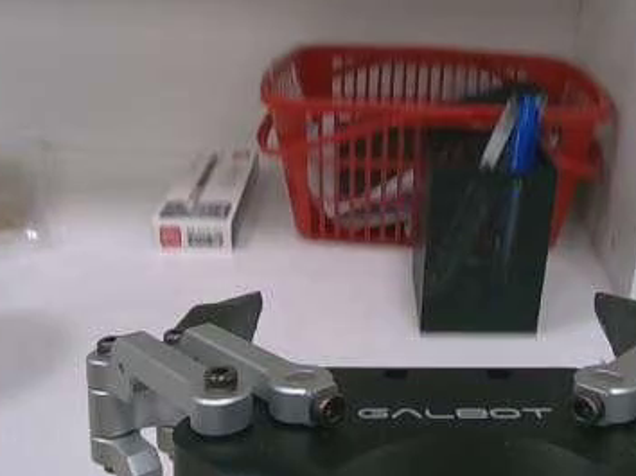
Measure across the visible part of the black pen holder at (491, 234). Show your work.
True size ~ 7.4 cm
Edges: (420, 229), (548, 239)
Apparent size = sqrt((548 - 420)**2 + (239 - 229)**2) = 128 px
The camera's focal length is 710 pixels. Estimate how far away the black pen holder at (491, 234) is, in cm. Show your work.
Depth = focal length * true size / apparent size = 710 * 7.4 / 128 = 41.0 cm
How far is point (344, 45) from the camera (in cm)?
62.4
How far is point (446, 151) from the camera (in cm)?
43.2
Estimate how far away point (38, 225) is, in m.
0.52
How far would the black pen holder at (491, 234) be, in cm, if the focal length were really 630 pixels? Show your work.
Depth = focal length * true size / apparent size = 630 * 7.4 / 128 = 36.4 cm
